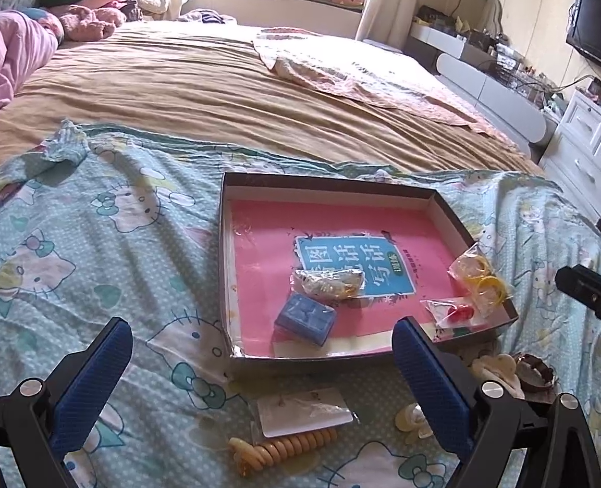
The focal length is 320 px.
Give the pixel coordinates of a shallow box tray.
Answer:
(232,266)

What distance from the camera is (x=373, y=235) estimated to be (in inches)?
14.91

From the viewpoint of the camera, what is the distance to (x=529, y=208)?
55.0cm

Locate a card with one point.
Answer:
(305, 413)

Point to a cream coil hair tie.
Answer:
[281,448]

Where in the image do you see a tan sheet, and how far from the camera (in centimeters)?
(208, 84), 63.5 centimeters

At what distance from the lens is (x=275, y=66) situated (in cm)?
74.6

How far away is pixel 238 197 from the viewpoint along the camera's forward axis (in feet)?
1.216

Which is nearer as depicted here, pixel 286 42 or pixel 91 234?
pixel 91 234

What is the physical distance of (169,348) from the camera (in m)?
0.224

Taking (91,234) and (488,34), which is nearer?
(91,234)

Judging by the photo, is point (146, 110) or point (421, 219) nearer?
point (421, 219)

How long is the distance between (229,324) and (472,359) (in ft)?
0.816

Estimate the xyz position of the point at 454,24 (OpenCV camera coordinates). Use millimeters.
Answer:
(1451, -1911, 2133)

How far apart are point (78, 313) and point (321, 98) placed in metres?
0.652

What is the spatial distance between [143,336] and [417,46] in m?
2.885

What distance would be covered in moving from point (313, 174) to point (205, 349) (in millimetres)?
296

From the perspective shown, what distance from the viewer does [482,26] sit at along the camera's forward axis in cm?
198.7

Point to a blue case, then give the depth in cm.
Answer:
[305,318], 24.9 cm

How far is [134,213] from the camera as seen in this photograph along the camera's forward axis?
0.322m

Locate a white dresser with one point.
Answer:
(599,152)

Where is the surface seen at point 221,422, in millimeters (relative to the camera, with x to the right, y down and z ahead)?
(-52, 128, 199)

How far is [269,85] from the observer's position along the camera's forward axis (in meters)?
0.698
